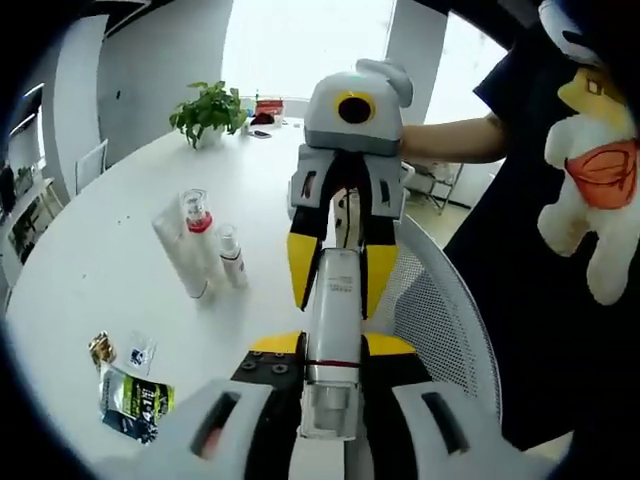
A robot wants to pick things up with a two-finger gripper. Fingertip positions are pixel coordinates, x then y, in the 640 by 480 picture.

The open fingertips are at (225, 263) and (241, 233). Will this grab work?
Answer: Yes

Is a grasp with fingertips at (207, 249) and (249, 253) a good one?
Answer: No

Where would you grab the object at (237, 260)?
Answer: [[215, 253], [241, 242]]

